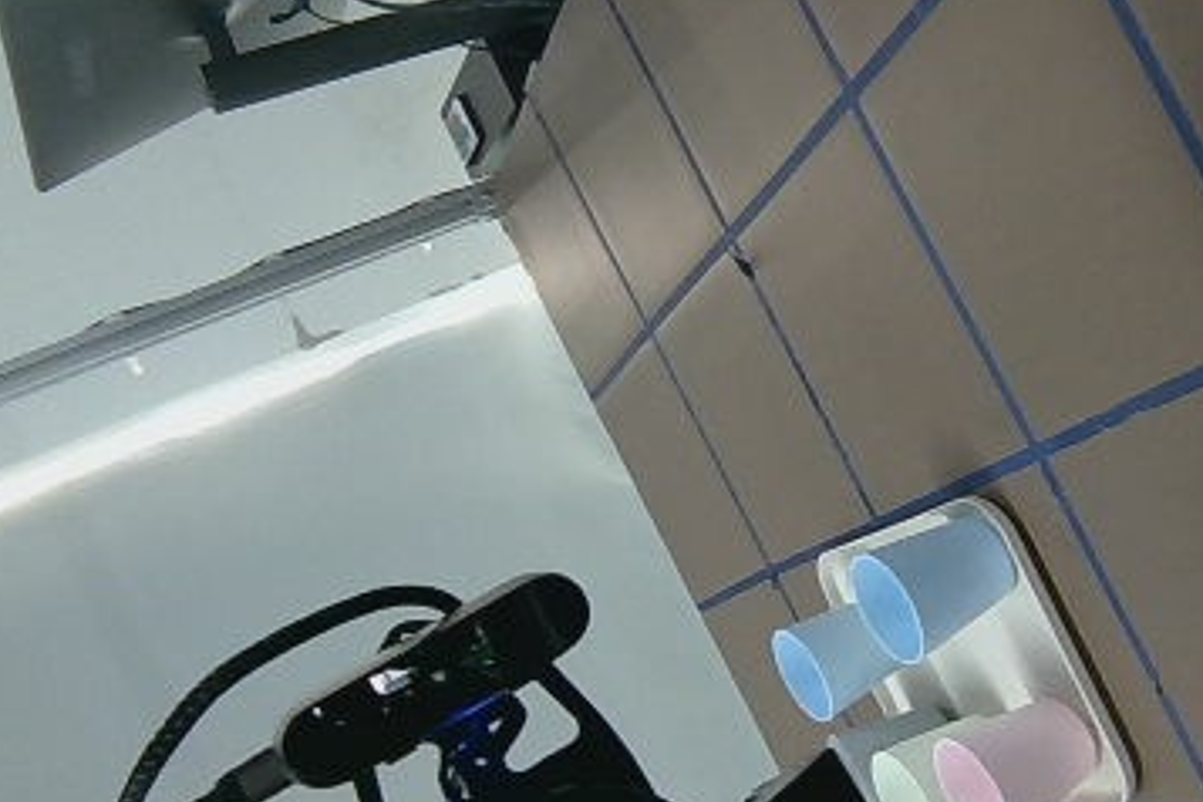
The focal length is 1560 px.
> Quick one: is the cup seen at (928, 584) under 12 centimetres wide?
Yes
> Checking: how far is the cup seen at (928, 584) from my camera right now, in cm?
96.2 centimetres
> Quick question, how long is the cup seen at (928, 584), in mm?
101 millimetres
